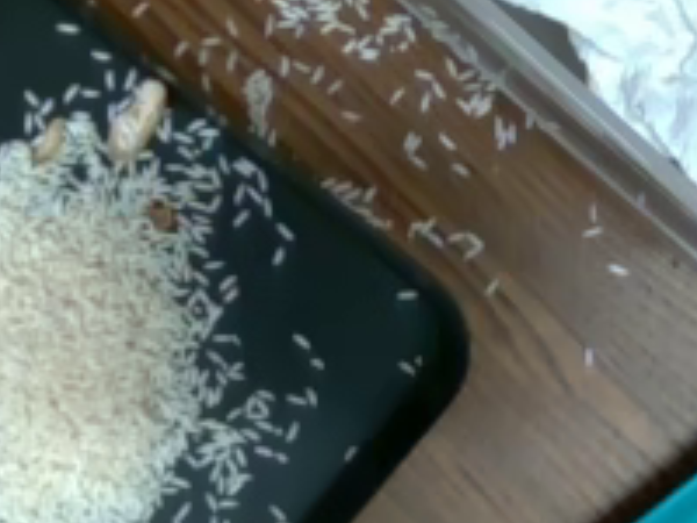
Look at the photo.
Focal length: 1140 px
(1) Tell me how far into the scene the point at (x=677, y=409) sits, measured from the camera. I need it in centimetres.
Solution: 35.6
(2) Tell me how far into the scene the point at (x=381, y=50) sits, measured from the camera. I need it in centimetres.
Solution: 36.3
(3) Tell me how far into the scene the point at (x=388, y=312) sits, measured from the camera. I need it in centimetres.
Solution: 36.4
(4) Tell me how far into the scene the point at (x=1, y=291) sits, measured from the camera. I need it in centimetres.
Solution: 37.4
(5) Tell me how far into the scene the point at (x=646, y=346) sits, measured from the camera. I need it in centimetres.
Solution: 35.7
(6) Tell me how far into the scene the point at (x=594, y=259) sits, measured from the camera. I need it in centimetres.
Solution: 35.8
